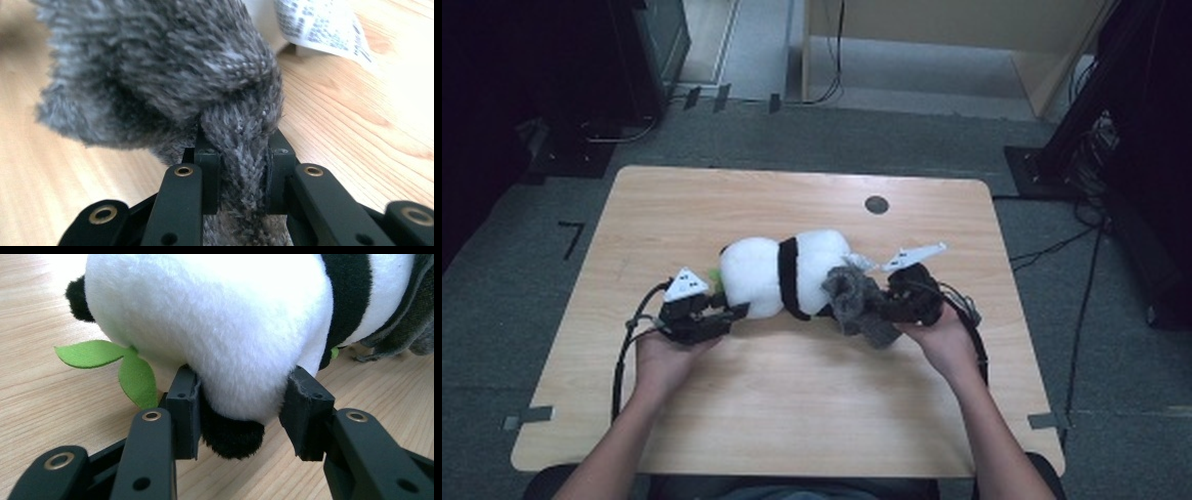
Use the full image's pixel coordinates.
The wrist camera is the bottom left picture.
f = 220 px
What's the camera depth reading for the green felt leaf at column 138, row 380 in centimeters?
=> 11.3
Estimate the camera's range to the spot at column 316, row 444. In centimeters, please.
=> 7.5
Can you tell if the spot at column 224, row 400 is closer to the camera than the spot at column 328, row 428?
=> No
